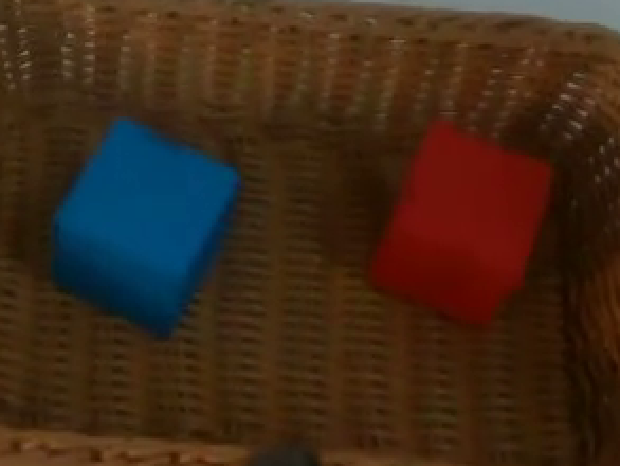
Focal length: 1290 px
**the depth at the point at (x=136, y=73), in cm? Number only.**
50.8

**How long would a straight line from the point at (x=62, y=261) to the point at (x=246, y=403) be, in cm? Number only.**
8.4

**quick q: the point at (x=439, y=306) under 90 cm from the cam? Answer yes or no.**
yes

